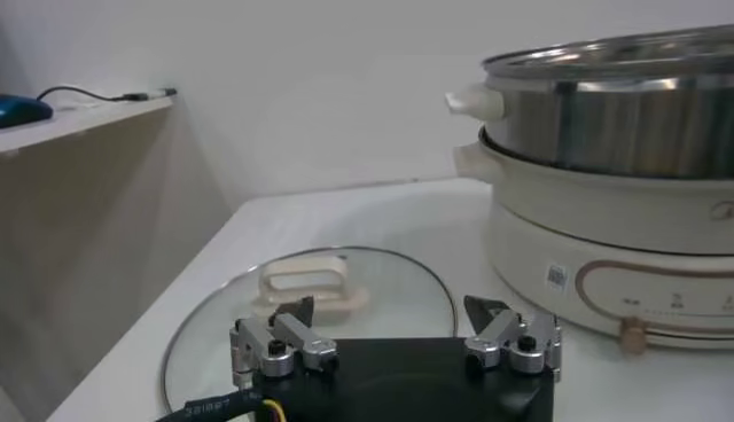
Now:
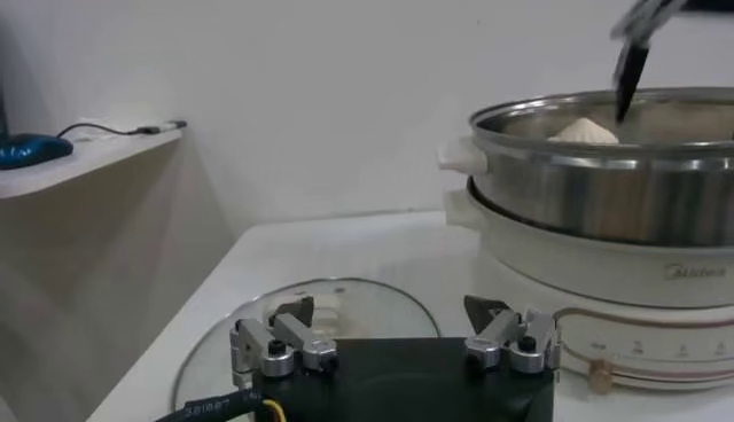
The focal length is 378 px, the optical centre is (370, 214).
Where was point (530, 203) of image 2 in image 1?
[553, 142]
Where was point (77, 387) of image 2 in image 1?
[78, 369]
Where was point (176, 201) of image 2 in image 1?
[169, 174]
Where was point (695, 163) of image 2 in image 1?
out of view
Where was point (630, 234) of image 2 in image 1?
[673, 168]
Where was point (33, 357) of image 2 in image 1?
[32, 340]
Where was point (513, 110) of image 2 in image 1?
[530, 58]
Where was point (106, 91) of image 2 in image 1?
[90, 57]
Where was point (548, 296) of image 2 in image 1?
[572, 250]
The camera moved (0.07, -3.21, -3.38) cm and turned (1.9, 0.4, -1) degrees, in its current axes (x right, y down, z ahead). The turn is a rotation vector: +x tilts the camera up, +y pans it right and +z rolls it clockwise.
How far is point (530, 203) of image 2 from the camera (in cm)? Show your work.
Match in image 1: (553, 142)
Lens distortion: small
With the camera's turn undone = (553, 142) rotated by (-1.9, -0.4, 1) degrees = (550, 158)
Disparity in y = 158 - 203 = -45 px
Pixels from centre = 158 - 214 = -56 px
Depth = (focal length * move down - pixels from centre * move ahead) / disparity = (378 * (-3.21) - (-56) * (-3.38)) / (-45) = (-1213.38 - 189.28) / (-45) = -1402.66 / (-45) = 31.2 cm
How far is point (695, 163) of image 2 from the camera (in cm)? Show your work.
Match in image 1: out of view, so can't triangulate
Depth: about 23.9 cm
